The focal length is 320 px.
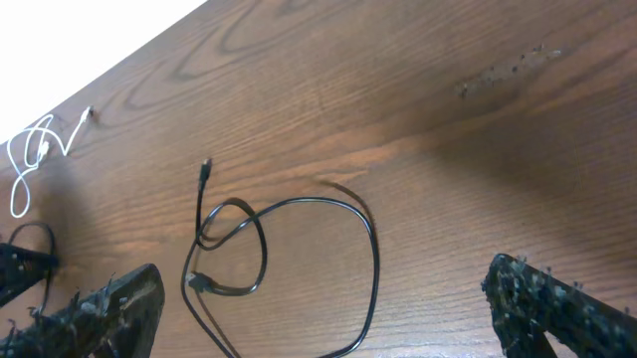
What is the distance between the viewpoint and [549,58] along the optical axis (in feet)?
0.855

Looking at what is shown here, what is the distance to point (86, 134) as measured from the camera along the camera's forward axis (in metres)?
0.559

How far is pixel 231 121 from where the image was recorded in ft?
1.331

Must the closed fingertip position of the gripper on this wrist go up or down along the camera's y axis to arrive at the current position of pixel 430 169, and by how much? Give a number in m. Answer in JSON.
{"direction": "up", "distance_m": 0.042}

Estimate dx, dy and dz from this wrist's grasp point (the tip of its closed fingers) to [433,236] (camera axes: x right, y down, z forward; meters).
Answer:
(0.098, 0.014, 0.174)

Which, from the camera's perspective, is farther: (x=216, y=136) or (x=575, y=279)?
(x=216, y=136)

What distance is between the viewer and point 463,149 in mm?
274

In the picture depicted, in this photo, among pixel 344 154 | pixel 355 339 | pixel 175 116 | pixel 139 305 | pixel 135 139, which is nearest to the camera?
pixel 139 305

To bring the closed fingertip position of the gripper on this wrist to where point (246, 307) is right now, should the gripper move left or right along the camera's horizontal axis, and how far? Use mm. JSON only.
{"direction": "left", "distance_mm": 71}

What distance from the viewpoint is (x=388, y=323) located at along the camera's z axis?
0.268 metres

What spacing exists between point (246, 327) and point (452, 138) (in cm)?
27.0

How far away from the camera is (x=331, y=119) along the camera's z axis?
34.0 cm

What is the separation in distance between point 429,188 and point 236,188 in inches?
8.42

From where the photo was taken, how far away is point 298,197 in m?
0.335

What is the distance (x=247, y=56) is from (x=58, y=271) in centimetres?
44.3

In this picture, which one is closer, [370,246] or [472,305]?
[472,305]

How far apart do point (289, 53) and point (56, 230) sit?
482mm

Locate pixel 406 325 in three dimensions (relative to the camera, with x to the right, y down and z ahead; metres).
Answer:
(0.074, 0.120, 0.261)

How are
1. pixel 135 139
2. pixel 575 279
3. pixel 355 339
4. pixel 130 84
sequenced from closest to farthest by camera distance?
pixel 575 279
pixel 355 339
pixel 135 139
pixel 130 84

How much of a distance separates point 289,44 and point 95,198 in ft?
1.258

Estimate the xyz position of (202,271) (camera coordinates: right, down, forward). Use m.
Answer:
(-0.129, 0.108, 0.369)

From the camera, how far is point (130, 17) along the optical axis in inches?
19.07

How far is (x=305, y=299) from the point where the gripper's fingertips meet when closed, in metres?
0.226

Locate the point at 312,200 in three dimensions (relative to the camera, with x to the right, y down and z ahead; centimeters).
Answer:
(-0.3, 2.3, 32.7)

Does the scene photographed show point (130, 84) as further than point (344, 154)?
Yes

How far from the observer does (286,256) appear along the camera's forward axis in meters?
0.326

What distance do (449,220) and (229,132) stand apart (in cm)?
27.3
